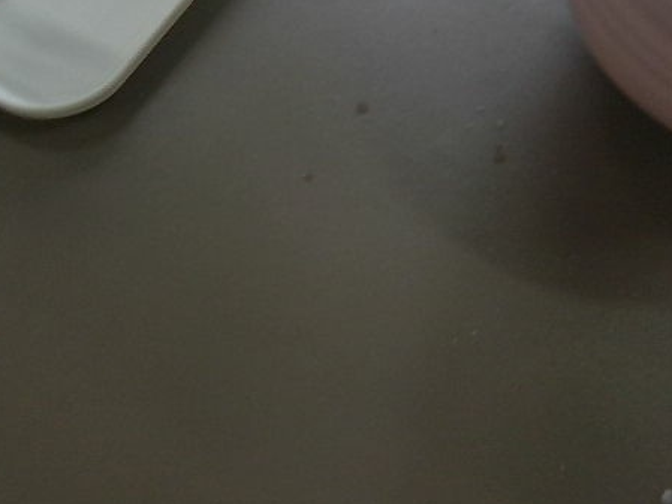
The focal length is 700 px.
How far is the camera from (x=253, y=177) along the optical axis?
0.300 m

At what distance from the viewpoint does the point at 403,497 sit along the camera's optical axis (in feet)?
0.790

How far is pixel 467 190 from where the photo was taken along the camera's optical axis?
12.02 inches

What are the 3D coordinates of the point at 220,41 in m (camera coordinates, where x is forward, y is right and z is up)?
(0.339, -0.057, 0.105)

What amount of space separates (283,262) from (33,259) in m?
0.099

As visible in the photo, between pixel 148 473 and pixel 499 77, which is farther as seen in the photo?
pixel 499 77

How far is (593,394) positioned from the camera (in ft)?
0.871

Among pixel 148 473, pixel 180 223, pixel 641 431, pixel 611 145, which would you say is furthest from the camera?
pixel 611 145

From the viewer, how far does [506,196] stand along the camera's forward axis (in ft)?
1.001

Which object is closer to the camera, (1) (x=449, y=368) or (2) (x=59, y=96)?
(1) (x=449, y=368)

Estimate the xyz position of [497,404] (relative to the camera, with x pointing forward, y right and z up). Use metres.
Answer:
(0.260, 0.058, -0.055)

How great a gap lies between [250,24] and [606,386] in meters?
0.232

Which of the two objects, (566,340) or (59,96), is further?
(59,96)

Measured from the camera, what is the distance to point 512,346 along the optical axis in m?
0.272

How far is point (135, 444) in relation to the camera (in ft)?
0.785

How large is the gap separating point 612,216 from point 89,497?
234mm

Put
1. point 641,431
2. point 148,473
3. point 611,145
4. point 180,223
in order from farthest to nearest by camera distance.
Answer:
1. point 611,145
2. point 180,223
3. point 641,431
4. point 148,473

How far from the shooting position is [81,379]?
0.815 feet

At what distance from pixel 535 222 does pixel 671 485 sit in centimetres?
11.0

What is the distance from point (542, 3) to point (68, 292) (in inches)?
10.90

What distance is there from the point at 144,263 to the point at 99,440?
7.0 cm

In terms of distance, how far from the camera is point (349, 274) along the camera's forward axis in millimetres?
281

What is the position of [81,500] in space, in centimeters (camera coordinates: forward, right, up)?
(22.9, -8.4, -8.2)
